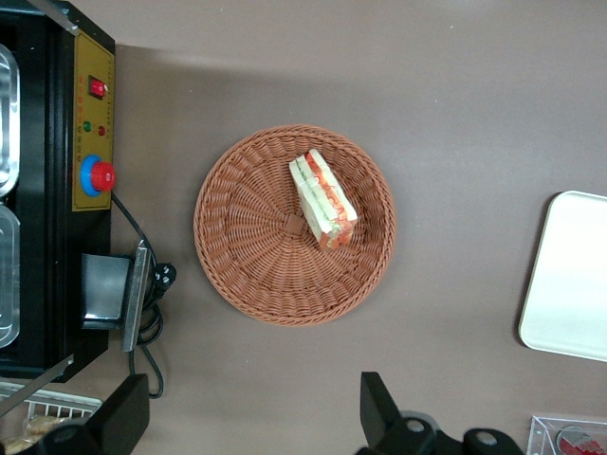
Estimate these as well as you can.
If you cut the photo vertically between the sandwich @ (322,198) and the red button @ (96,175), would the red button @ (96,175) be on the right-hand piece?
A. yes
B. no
B. no
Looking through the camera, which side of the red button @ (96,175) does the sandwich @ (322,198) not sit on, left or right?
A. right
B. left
B. left
